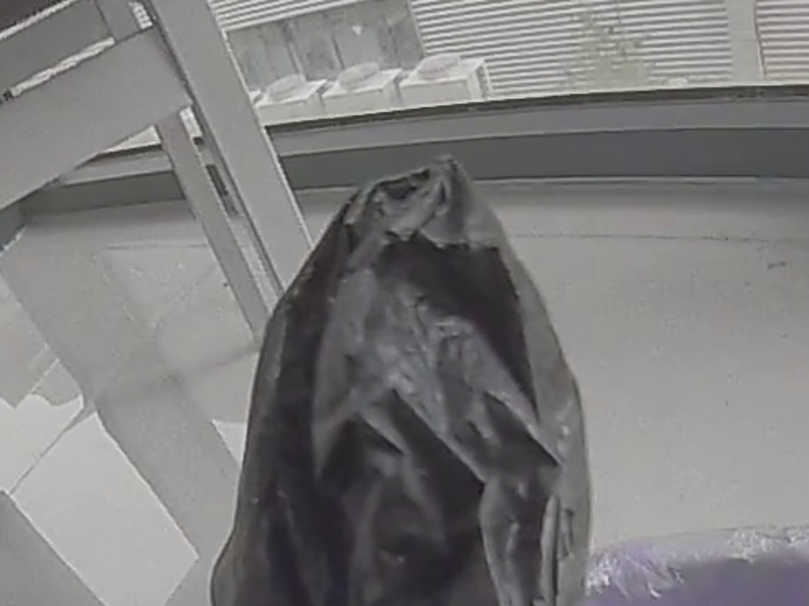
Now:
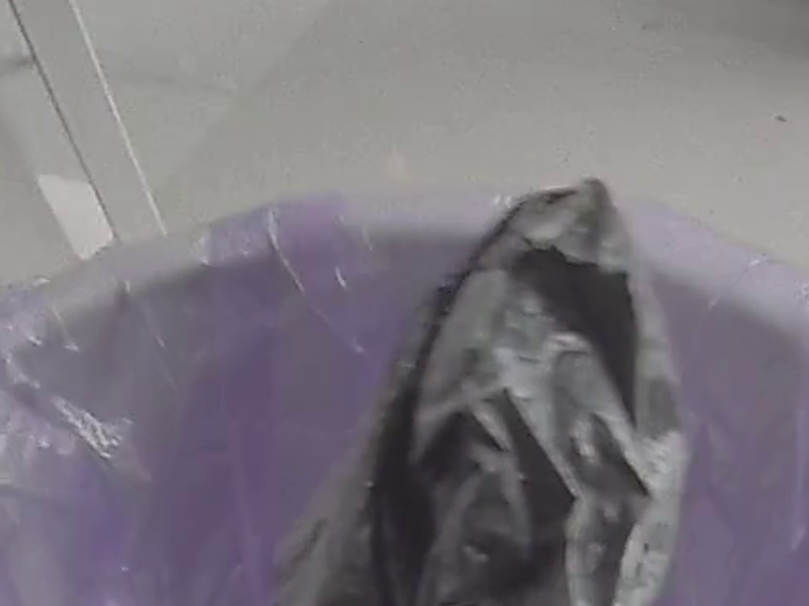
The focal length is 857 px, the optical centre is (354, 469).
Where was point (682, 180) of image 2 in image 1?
out of view
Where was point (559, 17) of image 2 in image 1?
[694, 267]
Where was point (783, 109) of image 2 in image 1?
out of view
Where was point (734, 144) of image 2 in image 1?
out of view
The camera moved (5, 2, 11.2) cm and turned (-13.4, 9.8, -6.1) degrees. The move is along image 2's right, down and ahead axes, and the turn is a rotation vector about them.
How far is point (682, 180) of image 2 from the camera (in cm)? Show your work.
In image 1: out of view, so can't triangulate
Depth by eye ≈ 47.3 cm
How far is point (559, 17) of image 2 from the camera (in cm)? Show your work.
In image 1: (694, 267)
Lens distortion: too large to triangulate
Depth by eye ≈ 58.3 cm
